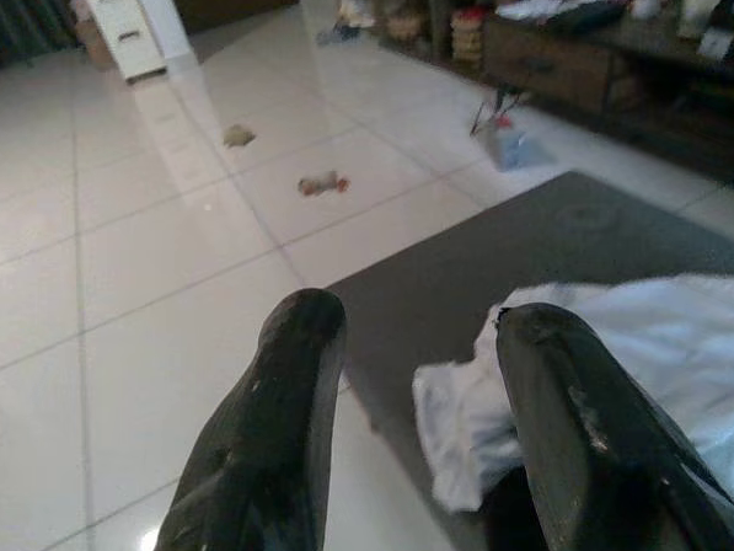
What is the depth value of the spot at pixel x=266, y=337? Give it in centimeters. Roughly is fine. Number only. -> 9
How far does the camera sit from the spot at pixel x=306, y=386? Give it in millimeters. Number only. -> 69
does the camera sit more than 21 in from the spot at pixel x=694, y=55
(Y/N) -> Y
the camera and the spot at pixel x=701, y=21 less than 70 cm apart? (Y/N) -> N
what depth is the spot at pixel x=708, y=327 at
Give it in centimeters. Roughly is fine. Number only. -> 40
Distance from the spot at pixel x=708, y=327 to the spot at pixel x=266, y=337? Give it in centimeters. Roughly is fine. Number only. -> 43
